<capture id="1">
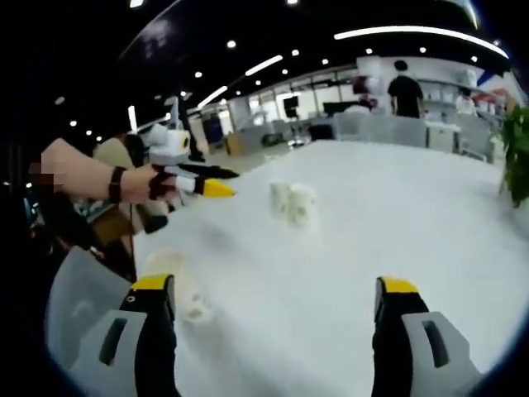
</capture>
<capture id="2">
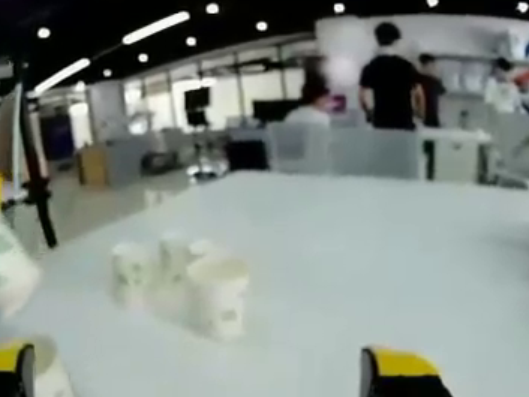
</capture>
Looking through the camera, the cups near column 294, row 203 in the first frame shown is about 0.33 m away.
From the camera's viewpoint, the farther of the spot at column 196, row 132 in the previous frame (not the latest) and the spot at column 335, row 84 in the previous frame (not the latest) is the spot at column 196, row 132 in the previous frame (not the latest).
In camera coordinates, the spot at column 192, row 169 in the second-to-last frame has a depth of 0.35 m.
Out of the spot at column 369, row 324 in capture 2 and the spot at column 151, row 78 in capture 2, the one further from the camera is the spot at column 151, row 78 in capture 2.
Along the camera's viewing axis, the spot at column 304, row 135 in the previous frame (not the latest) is 5.25 m out.
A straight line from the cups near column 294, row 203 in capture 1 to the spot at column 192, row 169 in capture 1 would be 0.23 m long.
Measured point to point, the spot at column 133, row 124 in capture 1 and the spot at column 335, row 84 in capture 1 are 6.84 m apart.
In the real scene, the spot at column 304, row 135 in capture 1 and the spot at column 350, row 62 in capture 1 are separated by 2.93 m, point to point.
